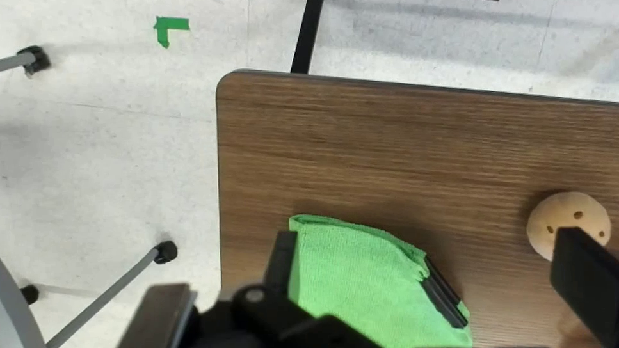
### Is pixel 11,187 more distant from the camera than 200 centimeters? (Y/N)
N

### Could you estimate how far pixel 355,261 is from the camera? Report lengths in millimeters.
Maybe 361 millimeters.

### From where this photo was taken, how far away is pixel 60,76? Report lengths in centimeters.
About 111.3 centimeters from the camera.

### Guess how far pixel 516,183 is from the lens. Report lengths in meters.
It's about 0.331 meters away.

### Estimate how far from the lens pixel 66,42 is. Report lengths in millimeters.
1082 millimeters or so.

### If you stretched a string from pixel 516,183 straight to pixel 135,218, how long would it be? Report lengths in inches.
Around 42.3 inches.

